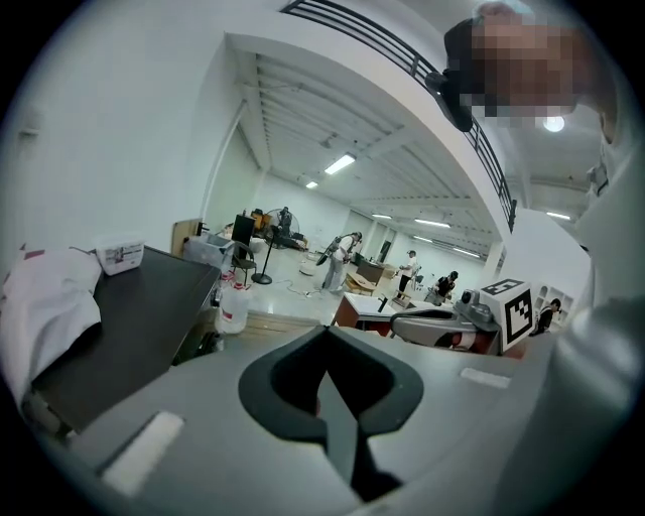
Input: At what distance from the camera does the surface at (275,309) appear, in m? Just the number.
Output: 2.04
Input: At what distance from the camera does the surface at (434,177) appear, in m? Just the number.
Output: 2.11
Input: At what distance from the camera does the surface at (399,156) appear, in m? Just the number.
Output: 2.03
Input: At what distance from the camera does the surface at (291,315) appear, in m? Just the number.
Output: 2.02
